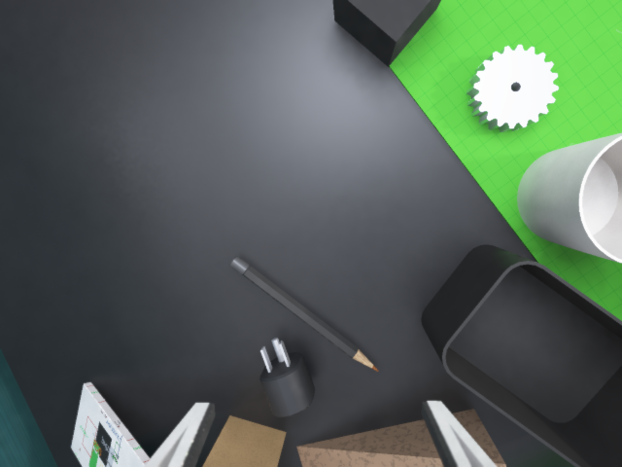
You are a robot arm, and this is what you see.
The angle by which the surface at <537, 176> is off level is 88°.
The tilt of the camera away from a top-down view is 8°.
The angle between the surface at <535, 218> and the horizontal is 88°.
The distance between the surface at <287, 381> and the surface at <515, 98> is 21.6 cm.
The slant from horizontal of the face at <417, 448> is 90°.
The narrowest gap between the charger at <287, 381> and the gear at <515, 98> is 18.5 cm.
